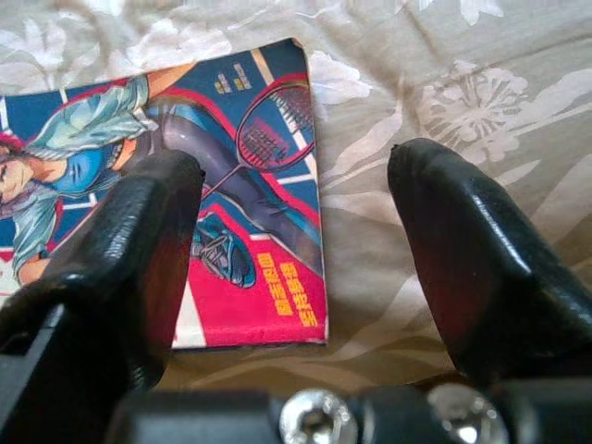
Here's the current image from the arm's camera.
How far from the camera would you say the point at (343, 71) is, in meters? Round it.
Around 0.22 meters

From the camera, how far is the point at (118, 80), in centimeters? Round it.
Around 21 centimeters

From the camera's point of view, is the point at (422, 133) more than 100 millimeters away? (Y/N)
Y

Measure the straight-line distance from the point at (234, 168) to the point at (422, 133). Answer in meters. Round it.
Around 0.10 meters

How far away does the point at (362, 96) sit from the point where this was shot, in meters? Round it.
Around 0.21 meters

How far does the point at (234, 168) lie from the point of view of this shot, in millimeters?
Around 184 millimeters

